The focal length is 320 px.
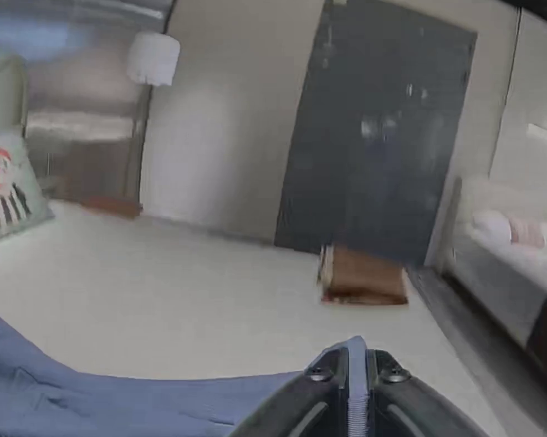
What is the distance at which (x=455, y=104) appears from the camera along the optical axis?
2.39 meters

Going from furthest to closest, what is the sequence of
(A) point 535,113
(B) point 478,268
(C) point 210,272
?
(A) point 535,113
(B) point 478,268
(C) point 210,272

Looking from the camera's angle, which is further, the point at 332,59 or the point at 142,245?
the point at 332,59

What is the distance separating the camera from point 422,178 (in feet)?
8.56

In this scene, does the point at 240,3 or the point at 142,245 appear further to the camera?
the point at 240,3

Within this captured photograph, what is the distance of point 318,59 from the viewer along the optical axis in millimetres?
2488

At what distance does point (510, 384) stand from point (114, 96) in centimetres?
321.2

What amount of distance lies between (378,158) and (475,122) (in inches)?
40.20

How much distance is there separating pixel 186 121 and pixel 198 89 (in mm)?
296

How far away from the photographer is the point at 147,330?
2.145ft

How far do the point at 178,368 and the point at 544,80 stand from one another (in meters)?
3.66

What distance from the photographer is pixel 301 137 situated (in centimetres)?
267.4

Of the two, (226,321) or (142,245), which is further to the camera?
(142,245)

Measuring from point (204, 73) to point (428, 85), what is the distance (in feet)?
6.58

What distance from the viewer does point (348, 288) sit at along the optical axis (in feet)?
2.89

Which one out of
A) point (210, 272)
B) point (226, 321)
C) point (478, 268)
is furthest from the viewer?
point (478, 268)

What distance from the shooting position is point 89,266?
867mm

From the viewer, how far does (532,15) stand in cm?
197.5

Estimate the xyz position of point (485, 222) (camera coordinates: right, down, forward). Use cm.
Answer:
(175.3, 3.5, 221.0)

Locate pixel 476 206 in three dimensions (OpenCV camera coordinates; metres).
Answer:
(1.759, -0.105, 2.357)

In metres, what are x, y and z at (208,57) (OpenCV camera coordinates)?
(-0.648, -1.398, 2.593)

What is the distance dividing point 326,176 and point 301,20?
141.4cm

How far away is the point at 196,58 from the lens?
260.8 cm
